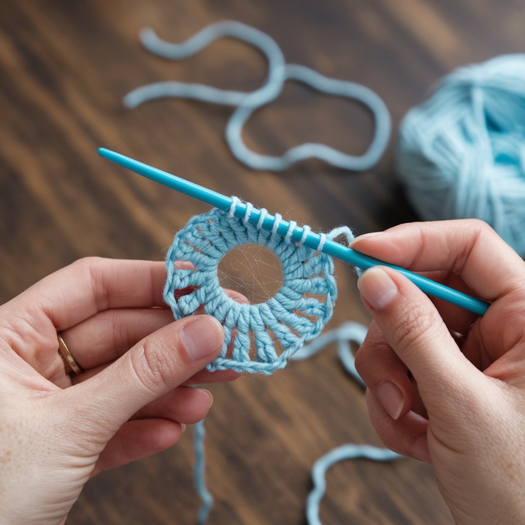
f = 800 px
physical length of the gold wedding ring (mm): 19
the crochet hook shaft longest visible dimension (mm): 145
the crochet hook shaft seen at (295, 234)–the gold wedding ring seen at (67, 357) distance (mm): 107
